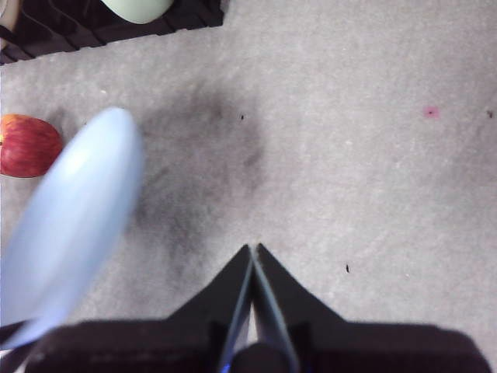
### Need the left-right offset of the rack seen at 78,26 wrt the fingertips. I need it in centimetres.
Left 20cm

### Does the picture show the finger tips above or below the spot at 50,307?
Above

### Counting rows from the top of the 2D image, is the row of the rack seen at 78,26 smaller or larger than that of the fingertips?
Smaller

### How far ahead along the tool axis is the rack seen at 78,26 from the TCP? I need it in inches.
13in

